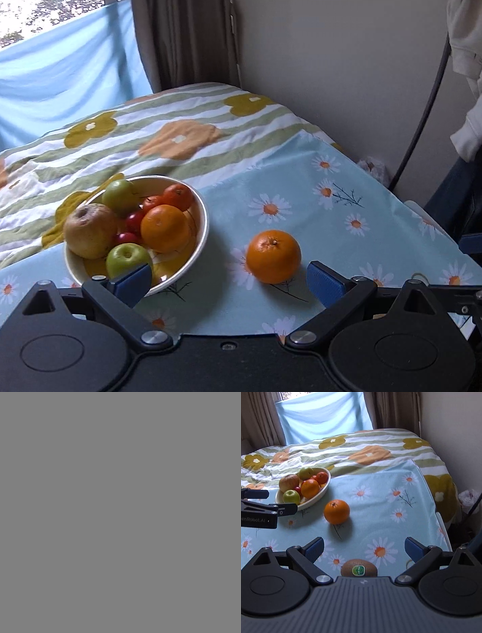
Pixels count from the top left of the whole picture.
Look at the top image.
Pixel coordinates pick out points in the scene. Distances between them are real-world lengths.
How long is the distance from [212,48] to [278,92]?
1.722 ft

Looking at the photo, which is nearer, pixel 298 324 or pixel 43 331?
pixel 43 331

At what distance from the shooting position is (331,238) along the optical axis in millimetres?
320

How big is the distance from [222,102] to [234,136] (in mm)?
340

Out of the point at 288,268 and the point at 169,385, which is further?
the point at 288,268

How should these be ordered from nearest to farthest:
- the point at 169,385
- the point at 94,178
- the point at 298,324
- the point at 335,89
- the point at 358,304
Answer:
the point at 169,385 < the point at 358,304 < the point at 298,324 < the point at 94,178 < the point at 335,89

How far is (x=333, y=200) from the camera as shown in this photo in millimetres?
372

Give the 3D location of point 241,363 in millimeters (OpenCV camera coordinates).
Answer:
(0, 41, 51)

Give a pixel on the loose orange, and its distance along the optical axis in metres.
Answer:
(273,255), 0.250 metres

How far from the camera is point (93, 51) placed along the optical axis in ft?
3.65

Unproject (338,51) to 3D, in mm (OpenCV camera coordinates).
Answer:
(381, -557, 799)

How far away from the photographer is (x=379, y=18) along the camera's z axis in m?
0.58

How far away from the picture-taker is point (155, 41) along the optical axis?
3.904 feet

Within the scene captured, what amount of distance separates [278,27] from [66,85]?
1.23 m

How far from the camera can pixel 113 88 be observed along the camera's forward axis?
1316 millimetres

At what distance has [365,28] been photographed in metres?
0.65

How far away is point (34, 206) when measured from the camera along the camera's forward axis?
2.099ft

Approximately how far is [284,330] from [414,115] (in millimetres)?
785
